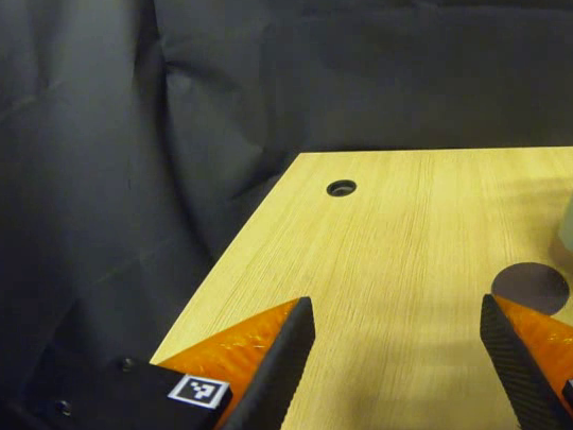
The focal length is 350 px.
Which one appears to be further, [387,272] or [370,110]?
[370,110]

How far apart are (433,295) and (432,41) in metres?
0.47

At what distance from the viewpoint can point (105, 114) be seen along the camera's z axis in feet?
1.68

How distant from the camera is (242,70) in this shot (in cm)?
62.2

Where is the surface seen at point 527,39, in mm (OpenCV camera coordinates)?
(391, -334, 390)

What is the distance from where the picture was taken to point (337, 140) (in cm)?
69.7

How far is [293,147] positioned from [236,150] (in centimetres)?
13.2

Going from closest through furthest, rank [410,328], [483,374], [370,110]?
1. [483,374]
2. [410,328]
3. [370,110]

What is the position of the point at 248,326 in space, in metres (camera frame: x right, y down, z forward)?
(-0.018, 0.050, 0.131)

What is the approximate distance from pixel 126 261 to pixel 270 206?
0.33m

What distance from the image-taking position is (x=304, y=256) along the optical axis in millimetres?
496

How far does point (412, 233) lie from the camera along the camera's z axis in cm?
47.2

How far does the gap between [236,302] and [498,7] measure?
0.66 meters

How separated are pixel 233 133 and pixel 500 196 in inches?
20.96

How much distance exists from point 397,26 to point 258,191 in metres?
0.49

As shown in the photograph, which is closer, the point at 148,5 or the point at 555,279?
the point at 555,279

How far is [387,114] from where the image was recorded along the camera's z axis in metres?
0.61

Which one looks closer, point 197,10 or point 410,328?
point 410,328

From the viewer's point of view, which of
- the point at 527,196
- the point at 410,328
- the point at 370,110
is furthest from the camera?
the point at 370,110

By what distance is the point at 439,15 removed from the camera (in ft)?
1.42

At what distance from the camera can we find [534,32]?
37.5 cm

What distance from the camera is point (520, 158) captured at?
0.53 m

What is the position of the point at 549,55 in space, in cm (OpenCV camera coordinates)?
(43.9, -30.8, 39.1)
